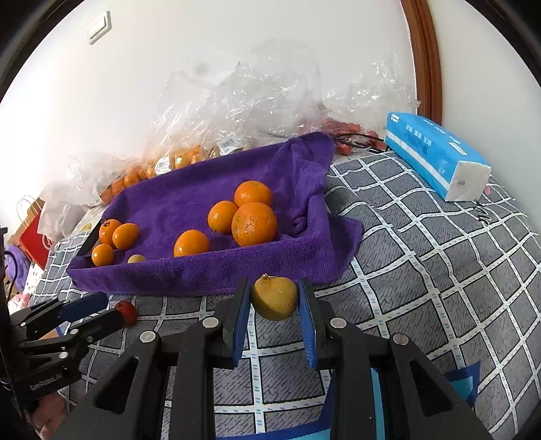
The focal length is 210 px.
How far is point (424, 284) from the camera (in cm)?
11.4
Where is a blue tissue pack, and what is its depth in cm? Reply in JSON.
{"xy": [436, 152], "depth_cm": 16.9}
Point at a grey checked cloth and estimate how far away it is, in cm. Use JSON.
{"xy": [439, 271], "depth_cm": 12.0}
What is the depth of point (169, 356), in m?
0.062
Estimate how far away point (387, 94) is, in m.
0.302
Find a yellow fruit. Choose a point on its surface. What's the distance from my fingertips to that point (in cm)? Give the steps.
Where the fingertips would meet: at (275, 288), depth ≈ 12.9 cm
Yellow fruit: at (275, 299), depth ≈ 10.4 cm
Forward = object depth - fingertip depth = 10.4 - 12.9 = -2.5 cm
Right of the fingertips ≈ -0.1 cm
Down from the fingertips ≈ -0.1 cm
Straight-line distance = √(forward² + right² + down²) = √((-2.5)² + (-0.1)² + (-0.1)²) = 2.5 cm
